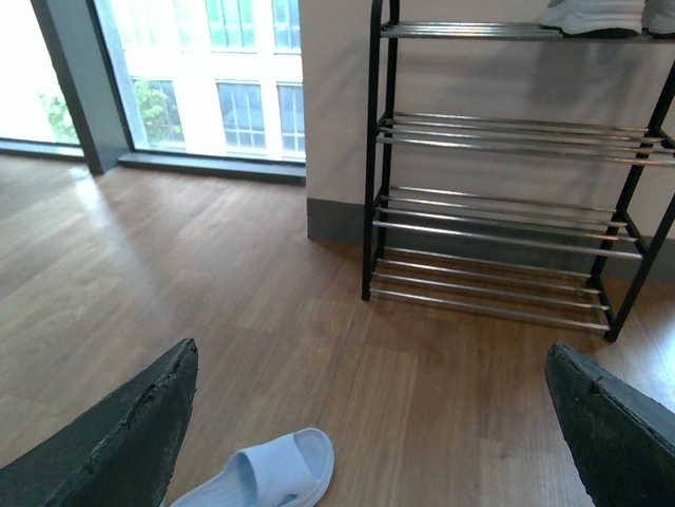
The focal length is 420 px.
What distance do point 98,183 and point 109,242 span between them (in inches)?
17.49

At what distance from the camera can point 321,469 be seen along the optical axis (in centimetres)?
58.1

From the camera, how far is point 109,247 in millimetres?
1129

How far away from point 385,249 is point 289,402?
1.615 feet

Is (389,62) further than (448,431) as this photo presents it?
Yes

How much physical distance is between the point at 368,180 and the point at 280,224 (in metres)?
0.464

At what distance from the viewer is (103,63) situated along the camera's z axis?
1.504 meters

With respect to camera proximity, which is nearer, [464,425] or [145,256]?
[464,425]

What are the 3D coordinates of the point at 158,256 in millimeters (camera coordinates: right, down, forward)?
(-465, -6, 1088)

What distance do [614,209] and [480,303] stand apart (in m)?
0.347

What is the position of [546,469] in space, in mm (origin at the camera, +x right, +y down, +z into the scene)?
(298, 301, 593)

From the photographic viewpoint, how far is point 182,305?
911 millimetres

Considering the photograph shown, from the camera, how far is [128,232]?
1.189 m

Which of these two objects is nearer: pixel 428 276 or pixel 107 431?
pixel 107 431

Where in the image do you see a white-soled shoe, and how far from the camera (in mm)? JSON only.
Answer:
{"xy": [591, 16], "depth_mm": 528}

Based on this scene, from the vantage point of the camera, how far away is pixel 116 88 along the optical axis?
5.099 ft

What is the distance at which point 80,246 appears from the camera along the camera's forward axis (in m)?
1.135

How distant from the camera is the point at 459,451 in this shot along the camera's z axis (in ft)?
2.022
